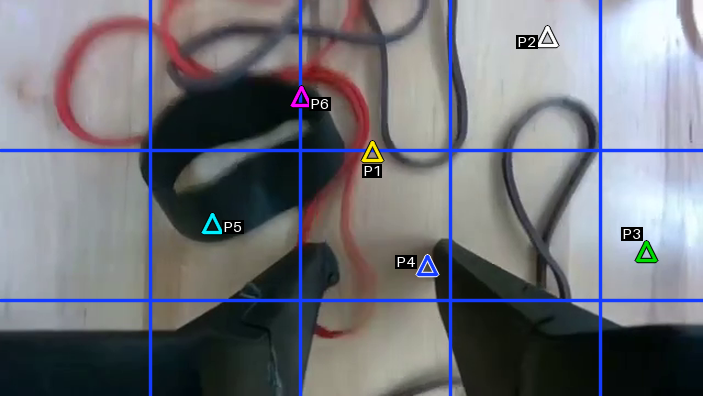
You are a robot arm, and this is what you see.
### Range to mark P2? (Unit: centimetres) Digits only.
11.3

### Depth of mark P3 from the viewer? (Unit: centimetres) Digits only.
11.6

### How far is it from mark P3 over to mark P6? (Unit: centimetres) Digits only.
12.1

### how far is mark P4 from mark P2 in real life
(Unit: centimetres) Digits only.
8.2

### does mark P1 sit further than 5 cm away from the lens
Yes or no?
yes

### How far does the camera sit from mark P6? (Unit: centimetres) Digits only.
9.4

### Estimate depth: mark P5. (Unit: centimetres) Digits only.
9.0

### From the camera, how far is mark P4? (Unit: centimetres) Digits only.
10.5

